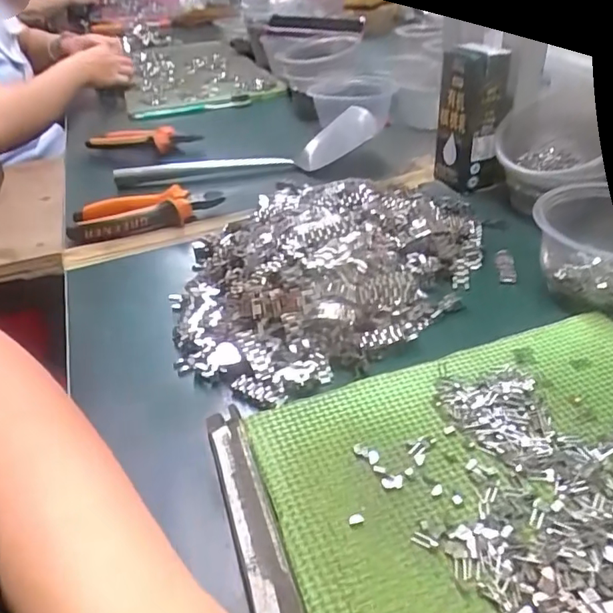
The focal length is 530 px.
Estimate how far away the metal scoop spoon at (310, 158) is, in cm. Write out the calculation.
Edge pixels: (117, 187), (375, 117)
True size across the line of sight ≈ 32.5 cm
Size in pixels = √((375 − 117)² + (187 − 117)²) = 267 px
Distance = focal length × true size ÷ size in pixels = 530 × 32.5 ÷ 267 = 64.5 cm
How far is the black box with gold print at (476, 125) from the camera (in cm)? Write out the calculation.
Edge pixels: (480, 44), (468, 191)
True size across the line of sight ≈ 15.1 cm
Size in pixels = √((480 − 468)² + (191 − 44)²) = 147 px
Distance = focal length × true size ÷ size in pixels = 530 × 15.1 ÷ 147 = 54.4 cm
